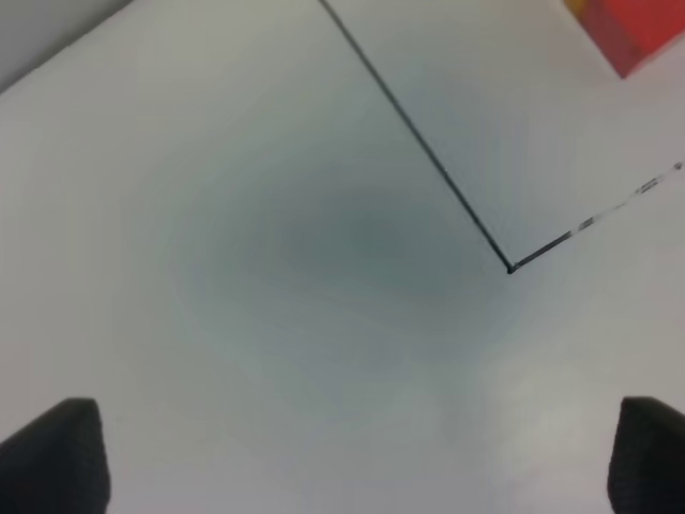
Prompt: Can you tell how far the spot at (430, 338) is from the camera?
Response: 345 mm

Prompt: Tell me how far into the scene the spot at (409, 349) sits, measured from the camera.
Response: 346 mm

Prompt: Judge whether the spot at (325, 498) lies more than 200 mm away from the camera.
Response: Yes

Prompt: how far away is the spot at (157, 94) from the camera in this shot
Response: 372 mm

